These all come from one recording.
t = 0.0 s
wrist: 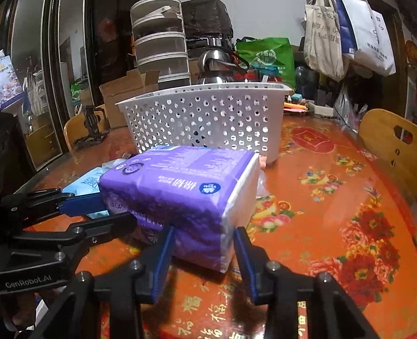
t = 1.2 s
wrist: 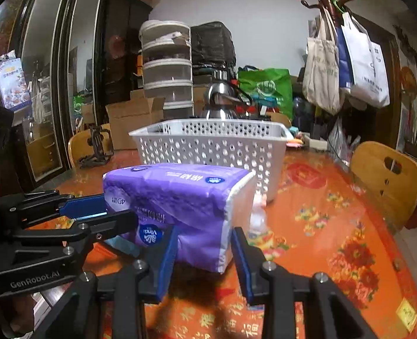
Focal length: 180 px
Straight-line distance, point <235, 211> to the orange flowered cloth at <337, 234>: 23.7 centimeters.
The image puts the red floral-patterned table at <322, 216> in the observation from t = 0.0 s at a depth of 17.6 centimeters.
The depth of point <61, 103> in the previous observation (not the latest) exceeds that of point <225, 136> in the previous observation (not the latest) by 45.5 centimeters.
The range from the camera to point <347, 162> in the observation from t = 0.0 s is 27.6 centimeters.
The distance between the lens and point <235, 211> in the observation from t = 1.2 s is 10.6 centimeters.
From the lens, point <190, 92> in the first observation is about 23.6 centimeters away.
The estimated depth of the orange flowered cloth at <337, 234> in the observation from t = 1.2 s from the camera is 22.2 centimeters.
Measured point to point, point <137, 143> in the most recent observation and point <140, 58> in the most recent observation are 130.1 centimeters apart.
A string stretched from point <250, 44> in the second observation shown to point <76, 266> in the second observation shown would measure 172.2 centimeters.
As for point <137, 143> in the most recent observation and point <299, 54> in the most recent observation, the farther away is point <299, 54> in the most recent observation.
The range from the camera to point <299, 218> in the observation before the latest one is 18.0 centimeters.
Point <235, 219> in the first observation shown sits 11.0 centimeters from the camera.
